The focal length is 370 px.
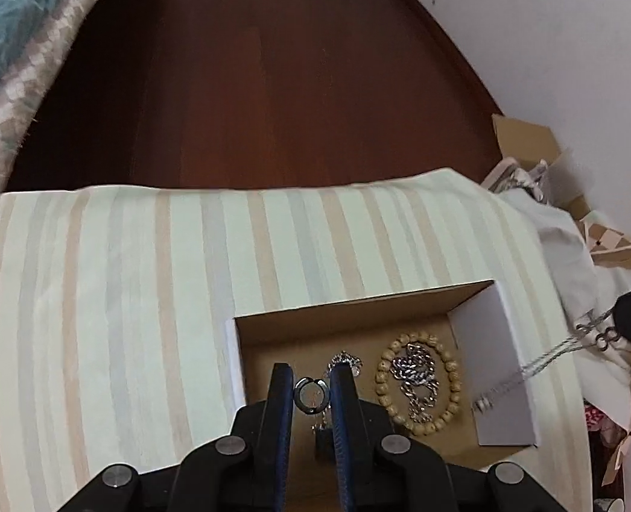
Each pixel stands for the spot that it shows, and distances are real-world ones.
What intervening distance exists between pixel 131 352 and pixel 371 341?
0.18 meters

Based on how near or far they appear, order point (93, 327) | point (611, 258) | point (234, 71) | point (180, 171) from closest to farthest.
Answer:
point (93, 327) < point (611, 258) < point (180, 171) < point (234, 71)

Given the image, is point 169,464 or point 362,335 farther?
point 362,335

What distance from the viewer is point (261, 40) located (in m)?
1.14

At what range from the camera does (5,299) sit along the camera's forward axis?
0.757ft

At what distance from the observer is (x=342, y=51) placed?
117.6 cm

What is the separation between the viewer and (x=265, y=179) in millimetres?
868

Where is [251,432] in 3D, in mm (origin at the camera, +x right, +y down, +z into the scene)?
(-16, 44, 85)

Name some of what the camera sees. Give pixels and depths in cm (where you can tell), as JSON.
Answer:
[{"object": "cardboard box", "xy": [504, 374], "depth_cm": 22.2}, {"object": "thin silver necklace", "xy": [534, 370]}, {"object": "wooden bead bracelet", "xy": [417, 382]}, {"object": "small dark ring", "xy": [312, 395]}, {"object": "striped tablecloth", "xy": [113, 324], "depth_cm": 24.3}]

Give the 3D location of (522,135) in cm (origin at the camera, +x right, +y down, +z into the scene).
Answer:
(52.1, -31.1, 79.4)

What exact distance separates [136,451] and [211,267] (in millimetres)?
150

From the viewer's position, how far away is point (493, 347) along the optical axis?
0.766 feet

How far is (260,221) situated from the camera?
0.991ft

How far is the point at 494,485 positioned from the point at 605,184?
3.164 feet

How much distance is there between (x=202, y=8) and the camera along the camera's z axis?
120.7 centimetres

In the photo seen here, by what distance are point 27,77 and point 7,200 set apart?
25.4cm

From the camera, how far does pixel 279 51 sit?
1.12 metres

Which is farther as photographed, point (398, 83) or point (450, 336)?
point (398, 83)
